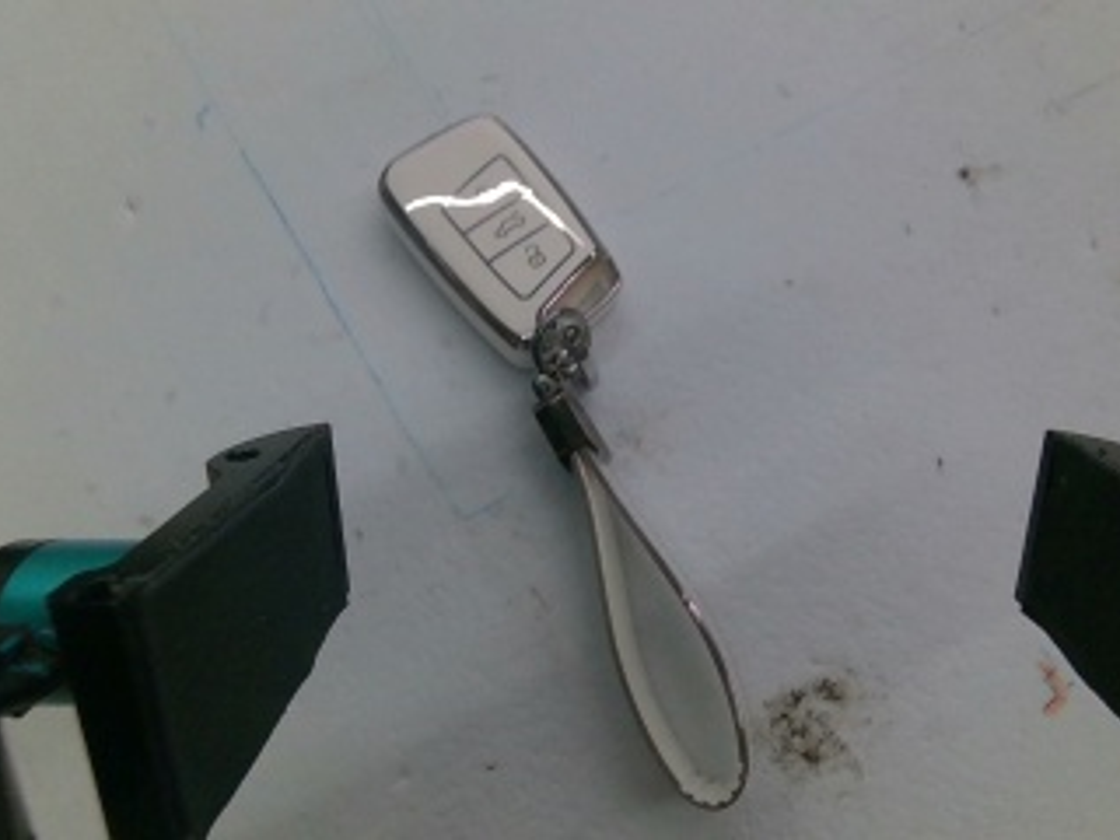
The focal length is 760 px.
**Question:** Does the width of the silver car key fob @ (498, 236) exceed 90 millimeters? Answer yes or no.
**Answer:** No.

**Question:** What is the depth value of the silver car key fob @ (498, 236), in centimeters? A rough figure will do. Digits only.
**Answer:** 19

